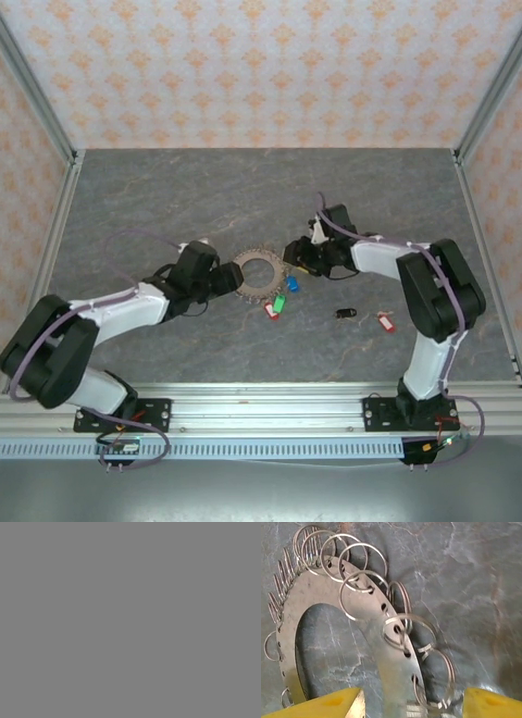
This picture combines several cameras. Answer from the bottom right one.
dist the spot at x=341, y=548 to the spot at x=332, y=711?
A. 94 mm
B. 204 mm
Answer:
A.
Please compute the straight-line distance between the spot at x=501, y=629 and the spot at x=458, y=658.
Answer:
23 mm
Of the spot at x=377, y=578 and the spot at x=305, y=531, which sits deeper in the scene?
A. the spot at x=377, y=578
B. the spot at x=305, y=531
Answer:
B.
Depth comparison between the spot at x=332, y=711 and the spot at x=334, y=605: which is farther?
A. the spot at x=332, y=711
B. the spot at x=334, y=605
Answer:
B.
